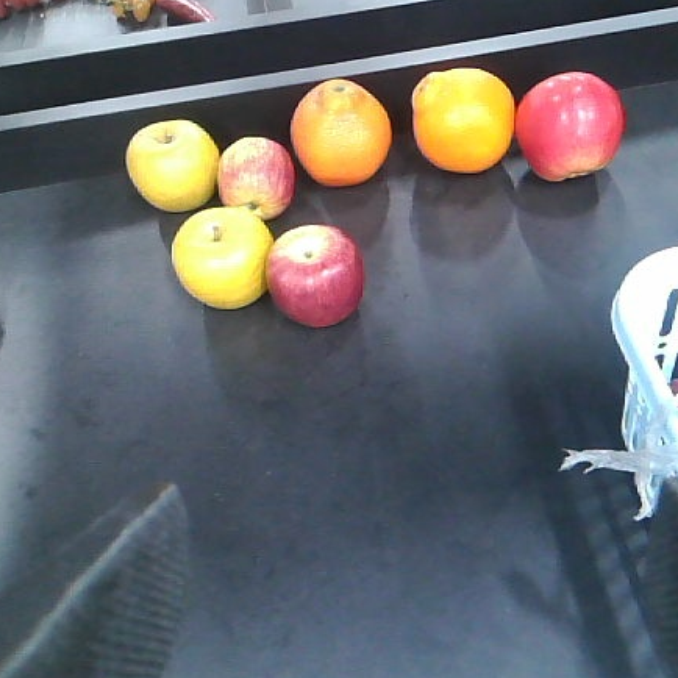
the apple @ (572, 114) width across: 0.09 m
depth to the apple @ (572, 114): 0.65 m
